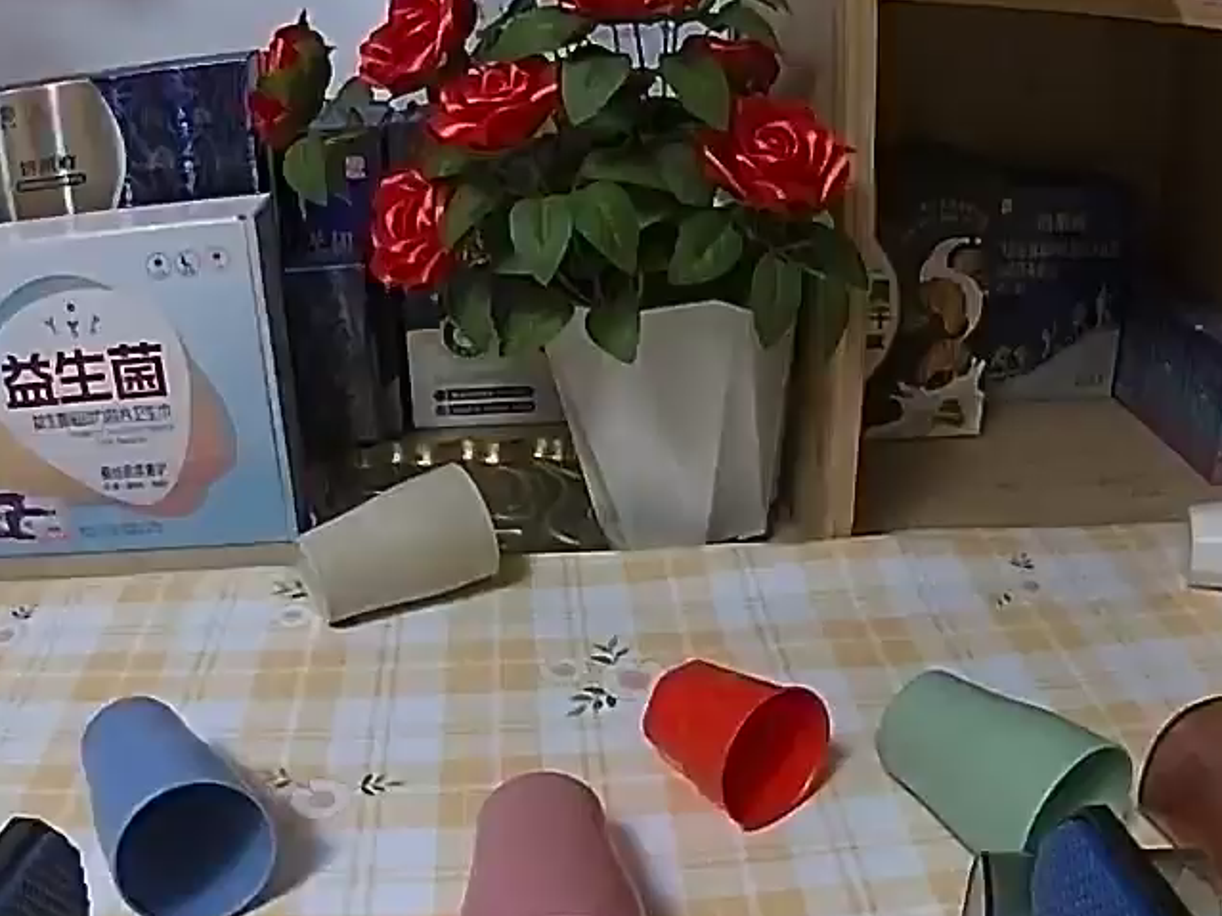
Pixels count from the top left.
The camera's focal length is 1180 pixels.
**Would a 0.2 m slot accommodate the red cup @ (746, 735) widthwise? (Y/N)**
Y.

**Please report the distance between the lens and the green cup @ (1001, 769). Round it. Tell me briefly.**
The depth is 0.44 m.

**How far off is the pink cup @ (534, 899) from the blue cup @ (182, 830)? Round it. Tell me briefly.**
Looks like 0.19 m.

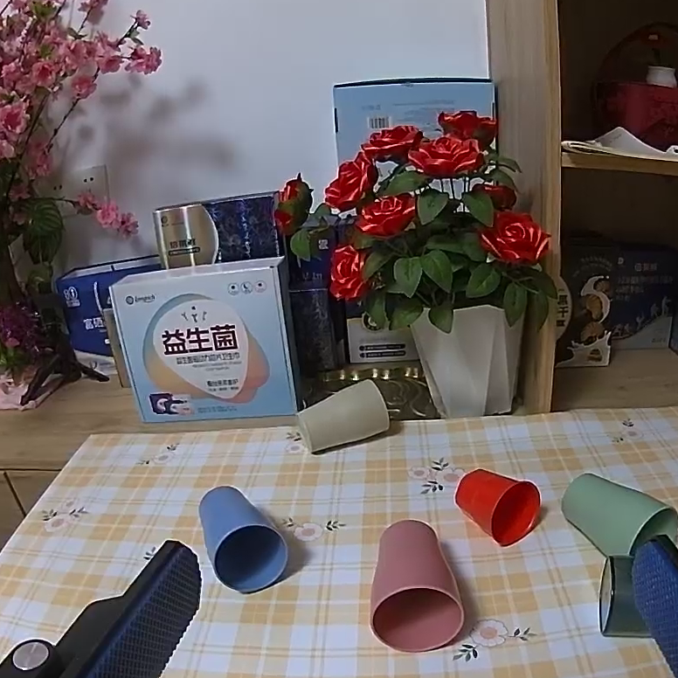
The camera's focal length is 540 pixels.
**Please report the distance between the lens and the pink cup @ (414, 621). Round it. Tell me briefly.**
The depth is 0.41 m.

**How far off is the green cup @ (618, 518) from the beige cup @ (351, 416)? Round it. Tell me briefly.**
Looks like 0.35 m.

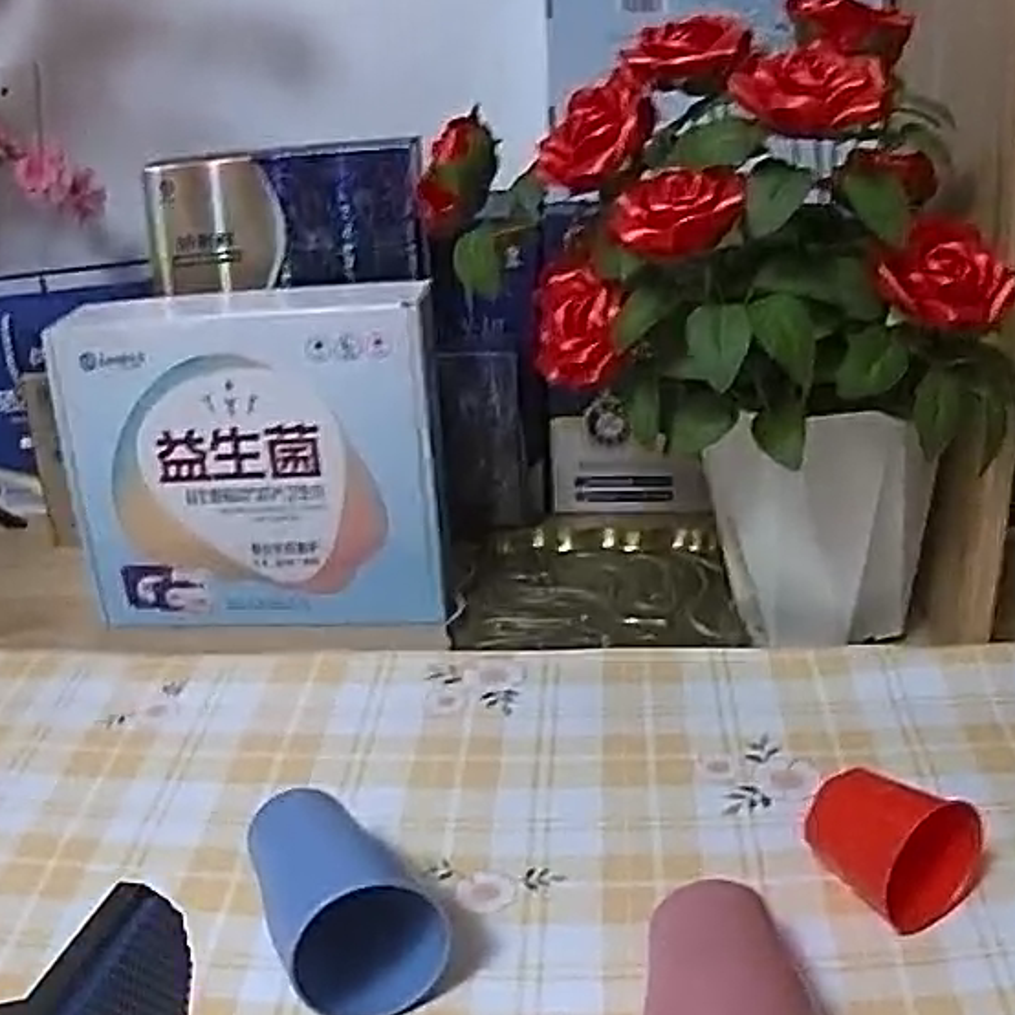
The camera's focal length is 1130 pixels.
**Please report the distance between the lens and the red cup @ (902, 845). Round it. Tell me briefly.**
The depth is 0.51 m.

**How far off is the blue cup @ (363, 944) from the red cup @ (902, 845)? Round it. Tell me briefly.**
Looks like 0.25 m.

